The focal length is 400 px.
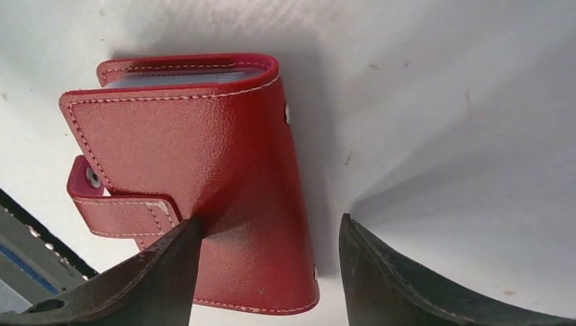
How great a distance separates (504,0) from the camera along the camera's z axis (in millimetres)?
96

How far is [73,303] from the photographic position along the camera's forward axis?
71 mm

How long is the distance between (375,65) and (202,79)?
0.169 feet

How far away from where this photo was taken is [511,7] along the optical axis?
0.10 metres

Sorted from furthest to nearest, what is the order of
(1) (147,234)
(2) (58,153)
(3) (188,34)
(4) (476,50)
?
(2) (58,153) → (1) (147,234) → (3) (188,34) → (4) (476,50)

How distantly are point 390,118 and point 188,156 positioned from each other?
0.07m

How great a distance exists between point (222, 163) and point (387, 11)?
65 mm

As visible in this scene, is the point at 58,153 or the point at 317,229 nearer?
the point at 317,229

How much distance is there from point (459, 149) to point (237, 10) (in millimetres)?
78

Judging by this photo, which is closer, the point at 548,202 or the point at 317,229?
the point at 548,202

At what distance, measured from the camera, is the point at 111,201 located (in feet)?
0.48

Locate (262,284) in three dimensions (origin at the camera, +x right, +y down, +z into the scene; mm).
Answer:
(-10, 49, 160)

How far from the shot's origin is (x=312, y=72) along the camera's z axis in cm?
12.3

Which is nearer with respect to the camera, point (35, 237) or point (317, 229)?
point (317, 229)

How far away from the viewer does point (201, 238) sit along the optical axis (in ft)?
0.47

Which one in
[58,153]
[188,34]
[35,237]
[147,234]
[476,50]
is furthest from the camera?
[35,237]

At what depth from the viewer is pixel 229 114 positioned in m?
0.12

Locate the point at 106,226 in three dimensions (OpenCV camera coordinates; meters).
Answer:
(-0.073, 0.025, 0.157)

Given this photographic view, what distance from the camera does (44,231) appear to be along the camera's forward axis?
25.9cm

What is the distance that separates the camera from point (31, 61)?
6.61 inches

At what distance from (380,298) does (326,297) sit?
9.7 cm

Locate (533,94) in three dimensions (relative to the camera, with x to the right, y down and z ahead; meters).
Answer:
(0.062, -0.017, 0.105)

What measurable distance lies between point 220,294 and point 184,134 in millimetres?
80
